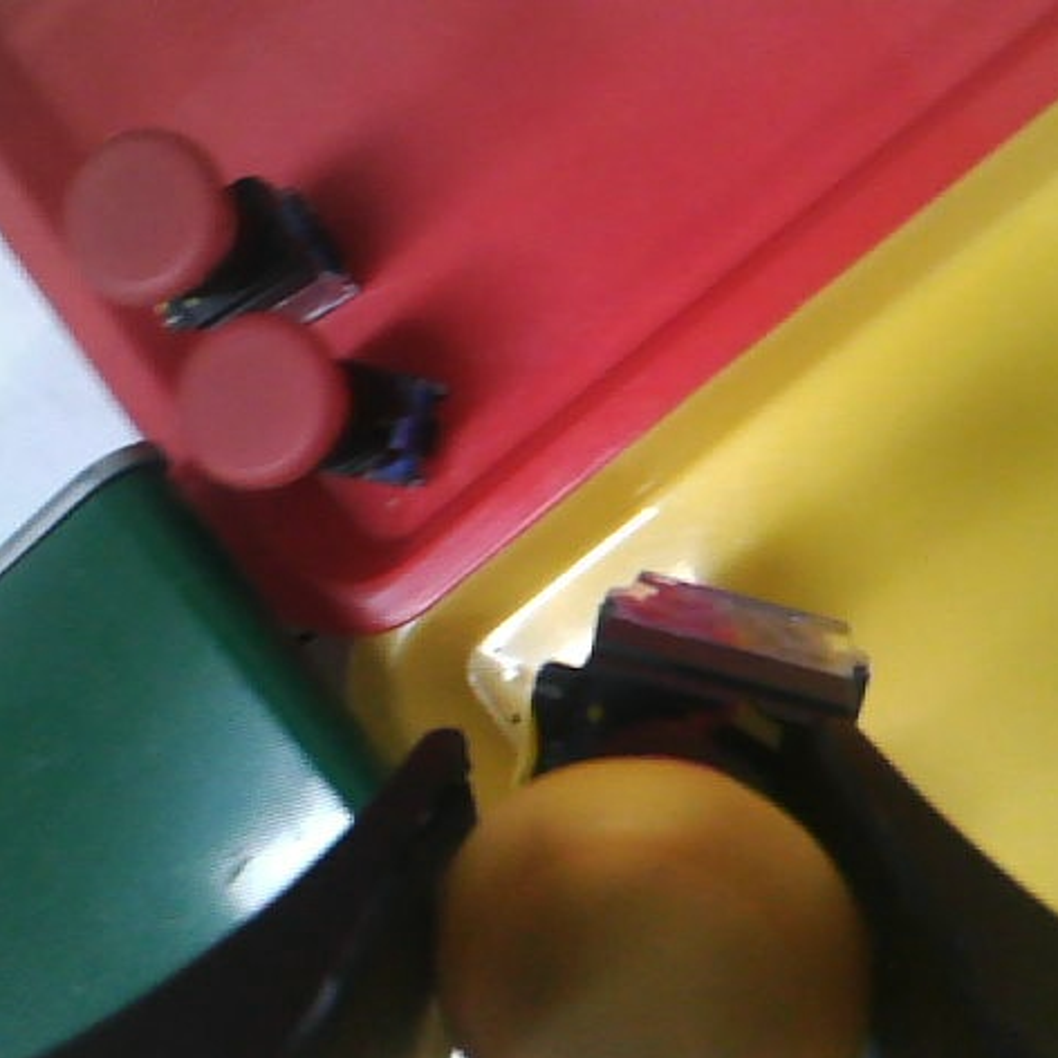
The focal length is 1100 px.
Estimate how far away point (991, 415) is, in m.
0.297
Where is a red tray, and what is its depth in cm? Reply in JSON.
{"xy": [579, 200], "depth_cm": 30.8}
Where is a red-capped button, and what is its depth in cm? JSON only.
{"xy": [265, 402], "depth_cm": 24.1}
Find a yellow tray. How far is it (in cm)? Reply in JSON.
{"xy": [1047, 449], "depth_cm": 29.5}
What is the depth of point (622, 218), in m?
0.306
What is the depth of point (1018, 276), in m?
0.297
